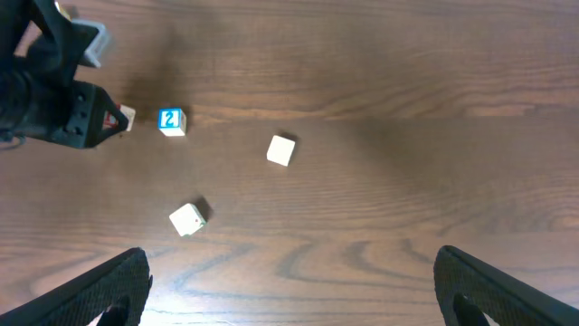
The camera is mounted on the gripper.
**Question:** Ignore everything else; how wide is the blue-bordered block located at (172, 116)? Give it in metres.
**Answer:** 0.036 metres

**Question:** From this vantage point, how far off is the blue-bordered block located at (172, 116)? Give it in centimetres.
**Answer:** 40.5 centimetres

